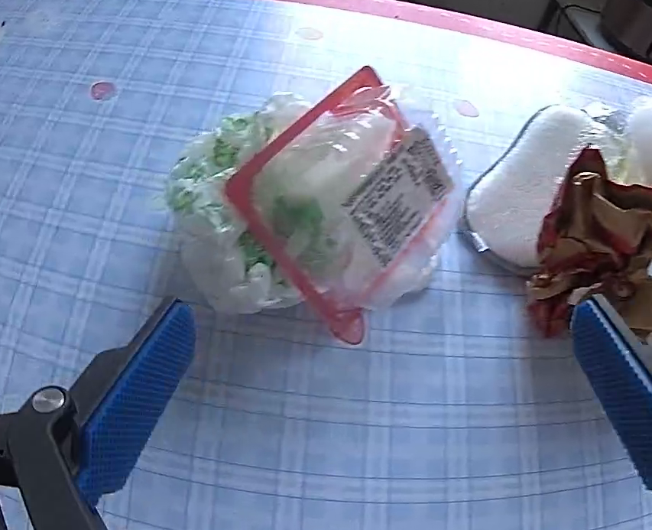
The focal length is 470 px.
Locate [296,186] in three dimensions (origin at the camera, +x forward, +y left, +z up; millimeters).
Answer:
(249, 16, 42)

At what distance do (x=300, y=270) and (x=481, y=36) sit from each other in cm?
40.3

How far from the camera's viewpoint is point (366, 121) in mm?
252

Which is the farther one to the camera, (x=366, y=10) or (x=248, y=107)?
(x=366, y=10)

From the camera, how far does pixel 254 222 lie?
267 mm

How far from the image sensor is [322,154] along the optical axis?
0.798 feet

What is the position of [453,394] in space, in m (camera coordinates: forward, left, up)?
(0.303, -0.083, -0.089)

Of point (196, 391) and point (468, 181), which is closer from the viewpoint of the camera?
point (196, 391)

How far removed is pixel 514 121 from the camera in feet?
1.42

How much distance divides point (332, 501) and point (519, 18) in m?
1.58

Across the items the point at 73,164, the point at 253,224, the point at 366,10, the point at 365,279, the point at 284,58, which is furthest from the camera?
the point at 366,10

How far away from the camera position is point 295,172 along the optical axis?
0.25 meters

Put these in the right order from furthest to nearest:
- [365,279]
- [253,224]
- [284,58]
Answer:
[284,58] → [365,279] → [253,224]

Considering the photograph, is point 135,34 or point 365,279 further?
point 135,34

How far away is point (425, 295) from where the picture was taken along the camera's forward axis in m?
0.34

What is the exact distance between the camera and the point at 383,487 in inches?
10.63

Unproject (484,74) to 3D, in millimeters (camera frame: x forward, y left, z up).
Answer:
(462, -172, 205)

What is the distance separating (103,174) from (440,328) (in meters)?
0.29

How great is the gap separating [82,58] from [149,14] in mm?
99

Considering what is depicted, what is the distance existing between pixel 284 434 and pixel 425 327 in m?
0.12

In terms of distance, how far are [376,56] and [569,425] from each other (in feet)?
1.29

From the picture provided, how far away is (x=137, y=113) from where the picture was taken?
1.259 feet

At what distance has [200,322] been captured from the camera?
0.31 metres
